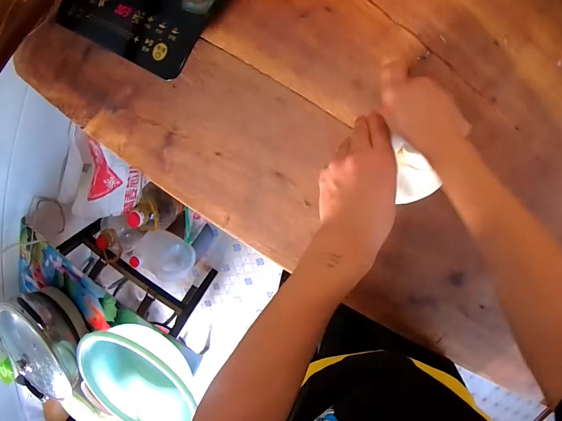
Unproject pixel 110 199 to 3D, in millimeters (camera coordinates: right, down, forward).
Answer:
(-467, -39, 862)

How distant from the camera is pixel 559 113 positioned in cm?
35.2

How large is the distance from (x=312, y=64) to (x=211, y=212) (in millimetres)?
242

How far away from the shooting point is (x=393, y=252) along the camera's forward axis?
46.5cm

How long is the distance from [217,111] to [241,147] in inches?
2.44

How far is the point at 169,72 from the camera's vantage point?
414 mm

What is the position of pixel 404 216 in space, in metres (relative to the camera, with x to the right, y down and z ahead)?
(0.168, 0.008, 0.455)

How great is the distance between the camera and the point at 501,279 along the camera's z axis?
0.696 feet

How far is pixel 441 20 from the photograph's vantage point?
358 millimetres

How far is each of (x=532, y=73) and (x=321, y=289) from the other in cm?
38.8

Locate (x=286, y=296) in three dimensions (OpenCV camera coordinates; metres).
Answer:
(0.004, 0.073, 0.295)

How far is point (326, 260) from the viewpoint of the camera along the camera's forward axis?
0.297m

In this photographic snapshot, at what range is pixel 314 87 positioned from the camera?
1.375 feet

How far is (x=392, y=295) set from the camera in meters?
0.480

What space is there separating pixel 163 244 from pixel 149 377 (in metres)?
0.397

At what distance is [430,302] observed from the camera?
477 millimetres
